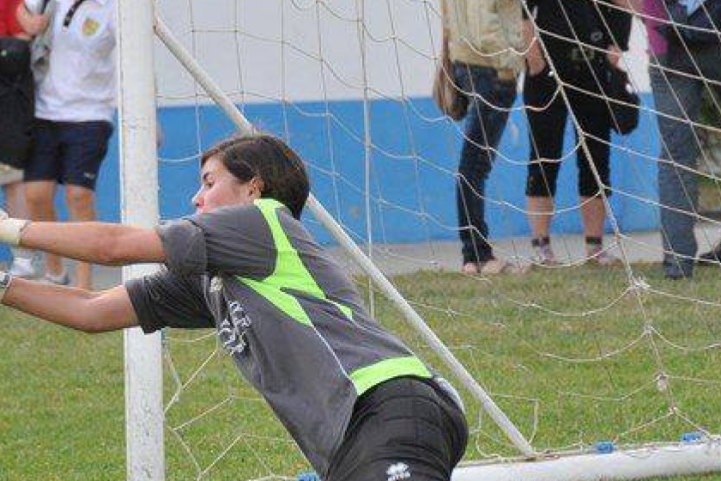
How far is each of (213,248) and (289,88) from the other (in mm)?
16912

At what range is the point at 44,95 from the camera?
21.3 meters

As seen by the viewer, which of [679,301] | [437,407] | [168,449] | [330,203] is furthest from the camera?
[330,203]

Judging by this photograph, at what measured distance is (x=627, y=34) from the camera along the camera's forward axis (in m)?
22.0

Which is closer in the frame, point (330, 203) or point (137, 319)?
point (137, 319)

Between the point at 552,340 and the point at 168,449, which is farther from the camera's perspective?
the point at 552,340

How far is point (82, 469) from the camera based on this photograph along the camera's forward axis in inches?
516

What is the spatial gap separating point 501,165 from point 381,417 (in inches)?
658

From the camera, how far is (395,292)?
12.5 metres

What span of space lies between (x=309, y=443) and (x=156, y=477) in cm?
232

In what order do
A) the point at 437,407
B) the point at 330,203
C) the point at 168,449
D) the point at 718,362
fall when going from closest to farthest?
the point at 437,407
the point at 168,449
the point at 718,362
the point at 330,203

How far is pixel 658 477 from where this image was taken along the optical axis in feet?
41.7

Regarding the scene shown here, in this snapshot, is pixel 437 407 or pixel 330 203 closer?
pixel 437 407

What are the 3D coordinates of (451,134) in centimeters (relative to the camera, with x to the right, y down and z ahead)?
(62, -72, 2589)

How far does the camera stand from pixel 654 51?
20.6 metres

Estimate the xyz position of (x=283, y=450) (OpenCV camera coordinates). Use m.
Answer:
(-0.27, 0.75, 13.59)

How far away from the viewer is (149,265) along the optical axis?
467 inches

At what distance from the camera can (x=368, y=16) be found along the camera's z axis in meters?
26.0

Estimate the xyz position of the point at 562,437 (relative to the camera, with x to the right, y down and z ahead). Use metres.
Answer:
(0.72, 0.70, 13.59)

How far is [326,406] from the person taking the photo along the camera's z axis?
906cm

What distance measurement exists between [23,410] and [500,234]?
1081 cm

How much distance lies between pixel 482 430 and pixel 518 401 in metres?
1.15

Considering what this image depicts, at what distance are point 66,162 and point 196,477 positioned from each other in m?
8.53
